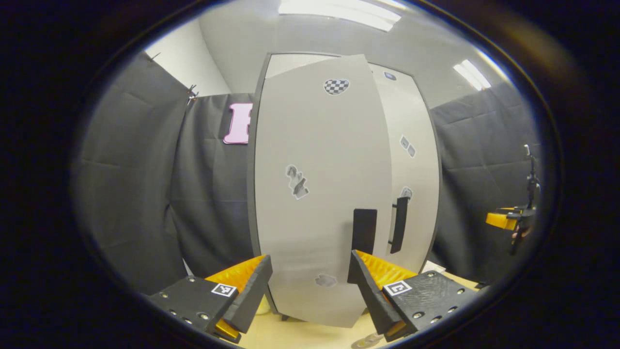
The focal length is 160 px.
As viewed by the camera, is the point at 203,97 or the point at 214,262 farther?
the point at 203,97

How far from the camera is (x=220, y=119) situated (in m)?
0.810

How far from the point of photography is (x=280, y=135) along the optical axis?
293mm

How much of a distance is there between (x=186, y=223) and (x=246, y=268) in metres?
0.831

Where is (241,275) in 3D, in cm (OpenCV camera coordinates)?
(-5.4, 8.9, 9.2)

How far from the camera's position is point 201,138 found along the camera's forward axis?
0.747 metres

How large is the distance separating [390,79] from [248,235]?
999 mm

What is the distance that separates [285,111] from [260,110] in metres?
0.072

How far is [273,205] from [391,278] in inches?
9.75

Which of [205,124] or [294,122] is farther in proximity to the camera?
[205,124]

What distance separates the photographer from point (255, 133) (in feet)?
1.029

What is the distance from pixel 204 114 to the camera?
2.559 feet

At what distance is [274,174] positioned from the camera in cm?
29.2

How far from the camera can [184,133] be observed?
0.709 m

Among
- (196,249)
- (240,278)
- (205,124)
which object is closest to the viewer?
(240,278)

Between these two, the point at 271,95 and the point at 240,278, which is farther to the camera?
the point at 271,95

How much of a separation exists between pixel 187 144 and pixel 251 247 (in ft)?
2.549

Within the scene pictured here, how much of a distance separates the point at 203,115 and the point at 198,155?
1.119ft

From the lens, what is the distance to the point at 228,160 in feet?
2.566

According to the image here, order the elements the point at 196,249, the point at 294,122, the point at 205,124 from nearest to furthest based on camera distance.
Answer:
the point at 294,122 < the point at 196,249 < the point at 205,124

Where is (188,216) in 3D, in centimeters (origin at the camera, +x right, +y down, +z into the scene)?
(-65.9, 24.4, 63.1)

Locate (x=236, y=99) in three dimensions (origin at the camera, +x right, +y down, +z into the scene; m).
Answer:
(-0.507, -0.616, 0.867)

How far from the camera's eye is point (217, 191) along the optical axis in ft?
2.373
